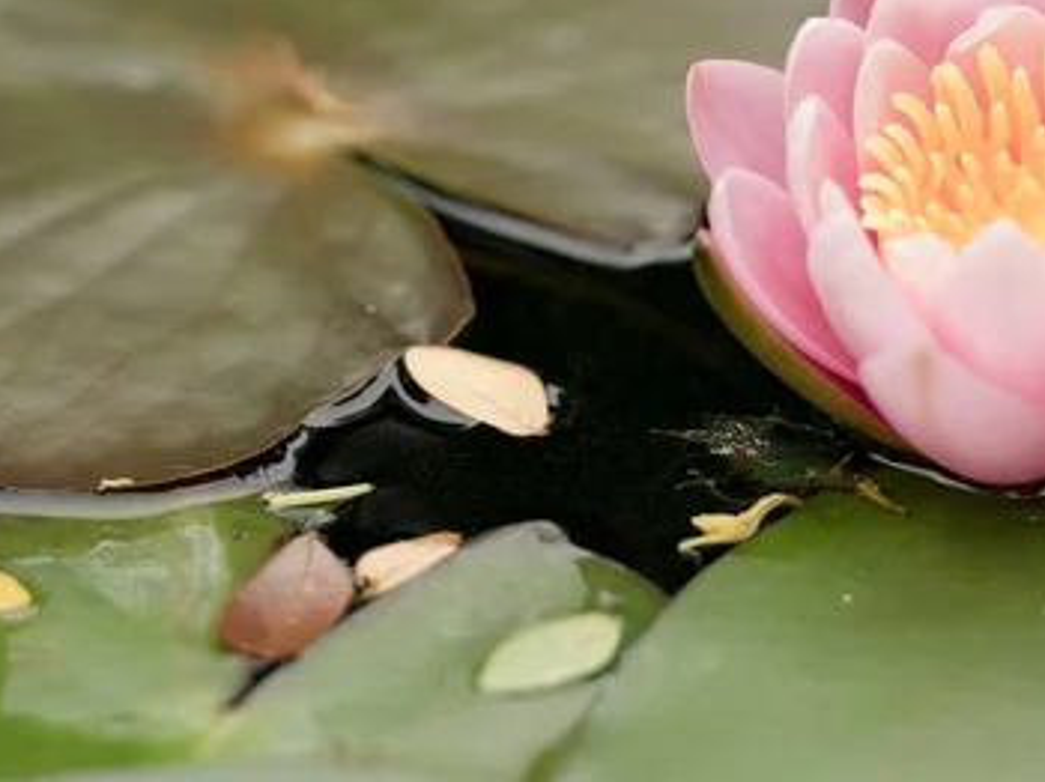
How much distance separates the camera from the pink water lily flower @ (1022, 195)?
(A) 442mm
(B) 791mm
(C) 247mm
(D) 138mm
(A)
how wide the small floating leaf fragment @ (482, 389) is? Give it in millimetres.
10mm
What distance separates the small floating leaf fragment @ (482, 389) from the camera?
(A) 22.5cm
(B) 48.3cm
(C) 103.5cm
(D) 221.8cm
(B)
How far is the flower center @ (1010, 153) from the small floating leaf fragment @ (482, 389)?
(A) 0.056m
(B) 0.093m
(B)
